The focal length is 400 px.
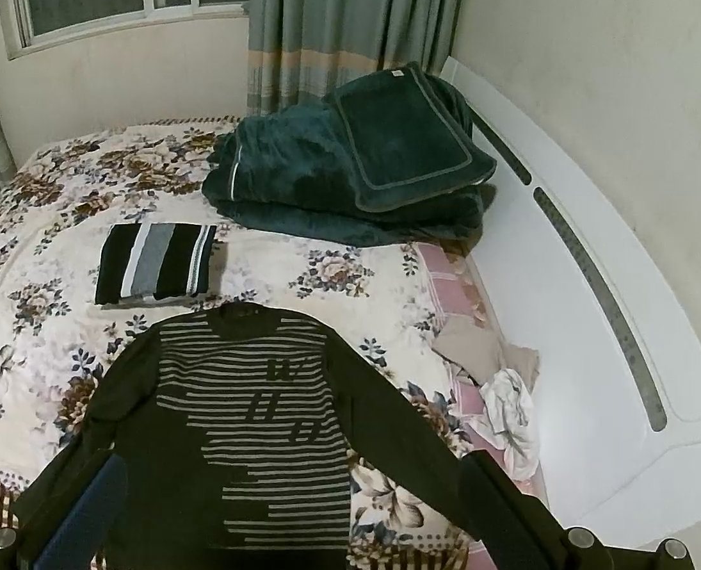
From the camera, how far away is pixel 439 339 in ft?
3.071

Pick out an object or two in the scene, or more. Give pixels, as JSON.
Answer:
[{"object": "white headboard", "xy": [616, 353]}]

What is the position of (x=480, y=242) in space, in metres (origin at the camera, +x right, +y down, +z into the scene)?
(0.394, -0.135, 1.145)

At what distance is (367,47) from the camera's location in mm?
1529

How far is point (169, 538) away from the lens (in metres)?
0.513

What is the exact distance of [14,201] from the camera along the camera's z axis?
41.89 inches

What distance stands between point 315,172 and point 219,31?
3.602ft

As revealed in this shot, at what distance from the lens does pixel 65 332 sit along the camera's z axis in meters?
0.747

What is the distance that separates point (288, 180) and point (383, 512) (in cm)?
85.1

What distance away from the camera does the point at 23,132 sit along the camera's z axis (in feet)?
5.216

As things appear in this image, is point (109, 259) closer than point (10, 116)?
Yes

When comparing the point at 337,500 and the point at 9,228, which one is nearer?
the point at 337,500

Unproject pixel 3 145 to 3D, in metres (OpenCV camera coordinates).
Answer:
(-1.929, -0.918, 1.506)

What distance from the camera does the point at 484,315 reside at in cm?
102.6

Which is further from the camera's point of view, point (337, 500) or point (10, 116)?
point (10, 116)

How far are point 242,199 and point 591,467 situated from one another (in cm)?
109.3

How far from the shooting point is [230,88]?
1.695 meters

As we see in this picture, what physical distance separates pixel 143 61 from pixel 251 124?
3.407ft
